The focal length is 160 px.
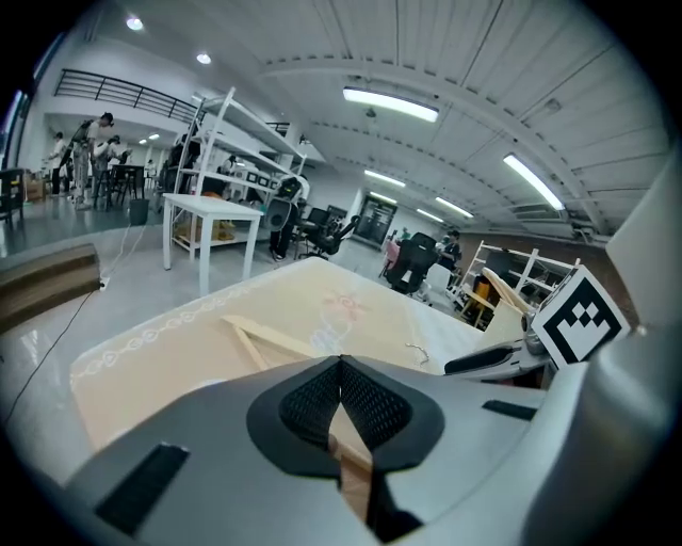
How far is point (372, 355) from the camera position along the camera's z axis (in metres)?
0.22

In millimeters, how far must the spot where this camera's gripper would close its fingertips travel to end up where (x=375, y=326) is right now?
202

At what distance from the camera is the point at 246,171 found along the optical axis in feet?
6.14

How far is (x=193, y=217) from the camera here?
1.40 m

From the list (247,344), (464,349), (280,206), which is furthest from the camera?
(280,206)

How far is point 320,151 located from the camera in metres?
4.17

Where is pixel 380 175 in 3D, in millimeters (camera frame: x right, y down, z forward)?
(1192, -2876, 4149)

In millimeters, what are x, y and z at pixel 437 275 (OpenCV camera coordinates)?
(1645, 7, 2478)

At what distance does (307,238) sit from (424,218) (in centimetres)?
408.1

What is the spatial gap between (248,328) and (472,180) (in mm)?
4376

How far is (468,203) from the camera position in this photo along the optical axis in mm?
3827

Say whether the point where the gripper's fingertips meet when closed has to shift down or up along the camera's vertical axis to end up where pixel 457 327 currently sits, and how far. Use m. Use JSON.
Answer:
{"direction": "down", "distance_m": 0.114}

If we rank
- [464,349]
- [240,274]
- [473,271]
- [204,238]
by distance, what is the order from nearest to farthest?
[464,349], [204,238], [240,274], [473,271]

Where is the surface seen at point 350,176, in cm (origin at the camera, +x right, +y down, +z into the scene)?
(34.8, -325.3, 483.3)

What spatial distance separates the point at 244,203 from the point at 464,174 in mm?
4581

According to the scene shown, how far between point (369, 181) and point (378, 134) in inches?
79.46

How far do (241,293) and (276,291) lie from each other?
0.07m

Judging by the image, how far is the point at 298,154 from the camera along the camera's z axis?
263.7 centimetres

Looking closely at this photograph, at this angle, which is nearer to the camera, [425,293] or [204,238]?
[204,238]

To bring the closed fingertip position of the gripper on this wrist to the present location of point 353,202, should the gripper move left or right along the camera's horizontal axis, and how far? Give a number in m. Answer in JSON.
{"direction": "right", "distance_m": 0.446}

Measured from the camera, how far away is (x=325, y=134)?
339.7 cm

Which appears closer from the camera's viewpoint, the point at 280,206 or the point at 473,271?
the point at 280,206

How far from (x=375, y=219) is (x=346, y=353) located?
5497mm

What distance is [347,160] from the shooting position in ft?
15.40

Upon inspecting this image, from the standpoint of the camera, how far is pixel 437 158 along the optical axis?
2654mm

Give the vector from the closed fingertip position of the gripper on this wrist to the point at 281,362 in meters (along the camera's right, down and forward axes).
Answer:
(-0.072, 0.043, 0.052)

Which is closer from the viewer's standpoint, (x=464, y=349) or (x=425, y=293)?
(x=464, y=349)
